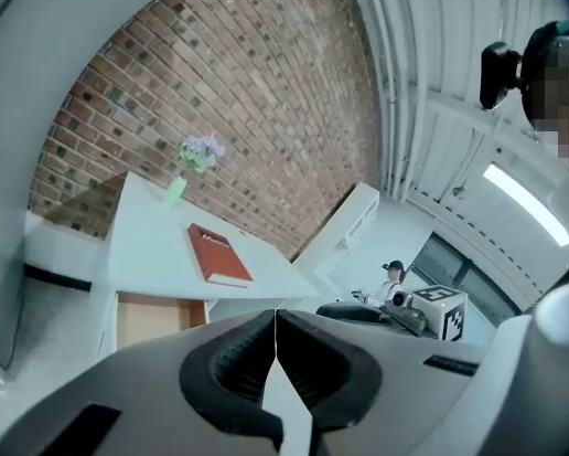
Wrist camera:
The range from the camera to the point at (x=311, y=258) is 1.97 metres.
The point at (x=354, y=113) lies at roughly 1.30 metres from the camera.
From where the picture was taken, the point at (x=406, y=253) is about 2.57 metres away.
